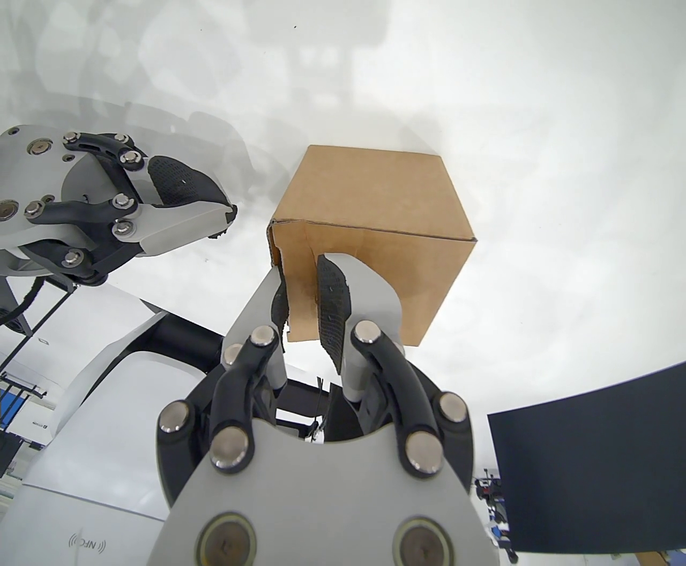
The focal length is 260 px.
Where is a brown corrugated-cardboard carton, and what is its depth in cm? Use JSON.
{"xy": [389, 209], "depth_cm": 10.0}
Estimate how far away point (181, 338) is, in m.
0.610
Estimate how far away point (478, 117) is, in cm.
13.2
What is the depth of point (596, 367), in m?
0.271
